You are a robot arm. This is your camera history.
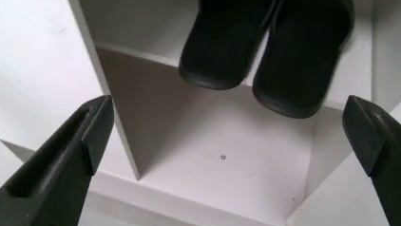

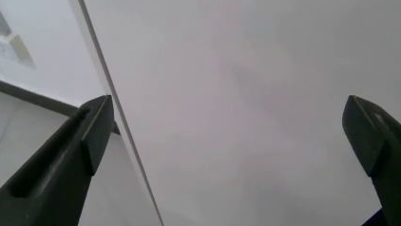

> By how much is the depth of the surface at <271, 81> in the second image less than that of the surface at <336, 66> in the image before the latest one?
0.121 m.
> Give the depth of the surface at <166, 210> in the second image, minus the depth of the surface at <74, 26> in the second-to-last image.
0.278 m.
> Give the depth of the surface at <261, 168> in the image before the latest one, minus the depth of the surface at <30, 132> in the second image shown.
-0.512 m.
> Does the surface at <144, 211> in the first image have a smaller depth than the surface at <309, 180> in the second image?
No.
